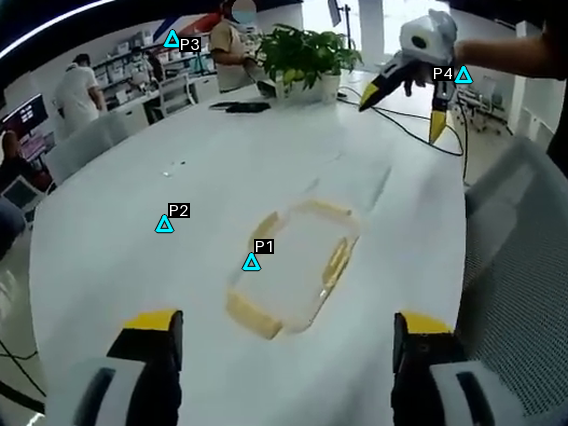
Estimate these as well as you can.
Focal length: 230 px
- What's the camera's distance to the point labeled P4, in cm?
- 239.6 cm
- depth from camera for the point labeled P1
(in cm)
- 27.3 cm
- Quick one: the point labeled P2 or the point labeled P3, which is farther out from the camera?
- the point labeled P3
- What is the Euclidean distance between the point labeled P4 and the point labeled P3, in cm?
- 617.3 cm
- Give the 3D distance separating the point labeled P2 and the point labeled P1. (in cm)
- 17.9 cm
